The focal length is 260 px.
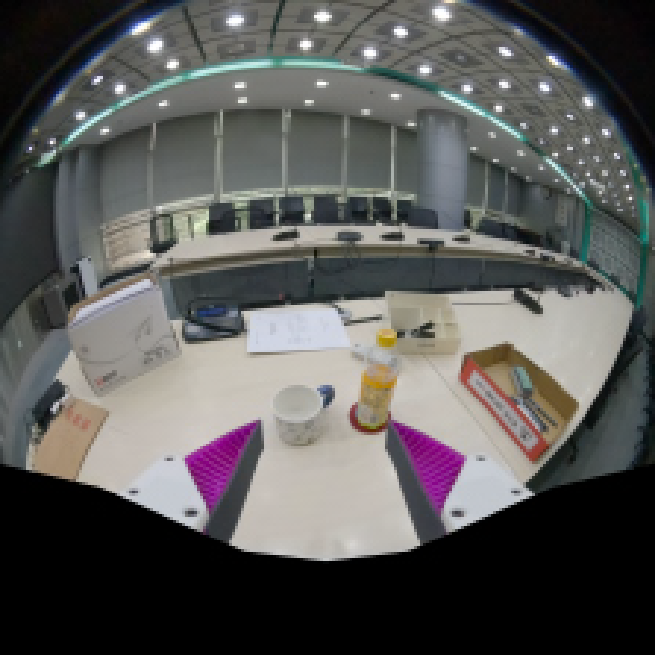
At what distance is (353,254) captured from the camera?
1.907 m

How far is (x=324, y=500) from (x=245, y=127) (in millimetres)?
5586

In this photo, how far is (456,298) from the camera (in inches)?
41.17

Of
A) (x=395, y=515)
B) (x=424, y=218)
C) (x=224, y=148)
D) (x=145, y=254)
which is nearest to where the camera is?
(x=395, y=515)

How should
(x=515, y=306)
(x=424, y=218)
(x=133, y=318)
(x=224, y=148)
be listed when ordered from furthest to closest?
1. (x=224, y=148)
2. (x=424, y=218)
3. (x=515, y=306)
4. (x=133, y=318)

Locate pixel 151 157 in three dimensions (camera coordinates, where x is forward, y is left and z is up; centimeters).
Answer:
(310.1, 337.0, 326.9)

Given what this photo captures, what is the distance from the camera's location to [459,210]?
388.2 cm

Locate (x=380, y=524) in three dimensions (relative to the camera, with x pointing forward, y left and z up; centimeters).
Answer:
(30.9, -8.4, -31.1)

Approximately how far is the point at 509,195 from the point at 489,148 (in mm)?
3790

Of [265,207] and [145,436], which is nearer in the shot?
[145,436]

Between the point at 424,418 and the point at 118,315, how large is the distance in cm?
76.1

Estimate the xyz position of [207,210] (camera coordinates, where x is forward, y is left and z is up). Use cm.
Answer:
(423.7, 234.8, 229.8)

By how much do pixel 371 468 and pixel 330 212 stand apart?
5.041m

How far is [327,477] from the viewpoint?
1.280 feet

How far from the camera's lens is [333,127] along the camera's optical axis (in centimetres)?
433.3

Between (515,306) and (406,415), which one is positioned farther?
(515,306)

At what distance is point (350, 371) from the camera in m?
0.635

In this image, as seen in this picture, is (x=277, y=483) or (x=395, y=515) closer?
(x=395, y=515)

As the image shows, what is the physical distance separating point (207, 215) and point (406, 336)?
16.171 feet

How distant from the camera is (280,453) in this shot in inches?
16.95

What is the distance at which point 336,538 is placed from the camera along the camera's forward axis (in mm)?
289

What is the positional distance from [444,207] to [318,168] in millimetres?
2768

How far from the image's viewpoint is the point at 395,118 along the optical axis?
413.5 centimetres
